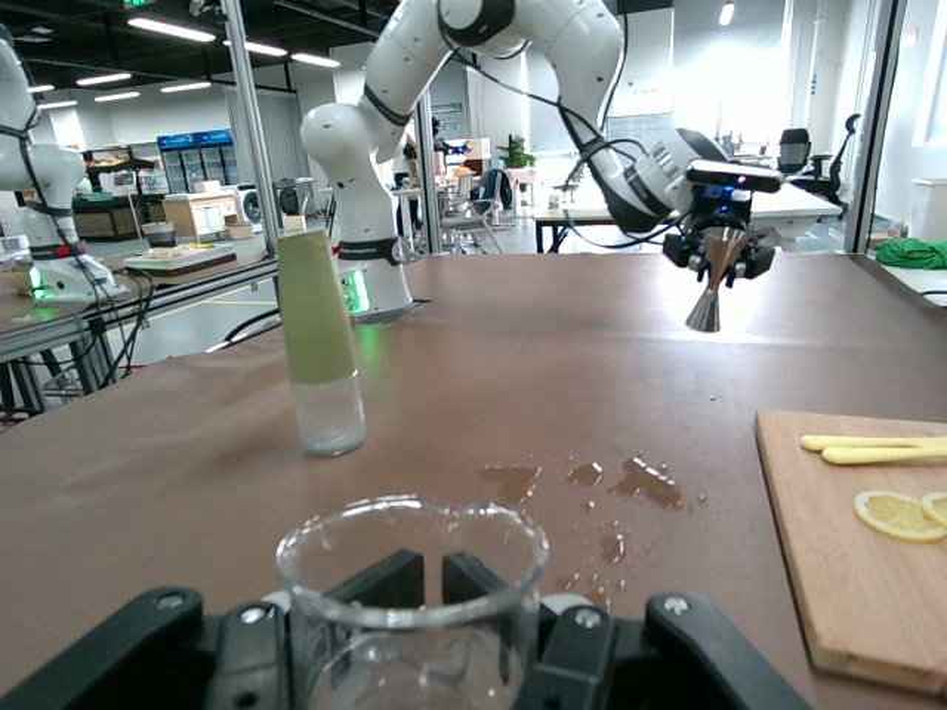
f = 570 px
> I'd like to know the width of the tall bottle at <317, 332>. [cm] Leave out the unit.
6.7
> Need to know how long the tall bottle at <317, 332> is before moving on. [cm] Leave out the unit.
23.5
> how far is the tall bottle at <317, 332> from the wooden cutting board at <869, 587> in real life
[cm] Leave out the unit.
49.7
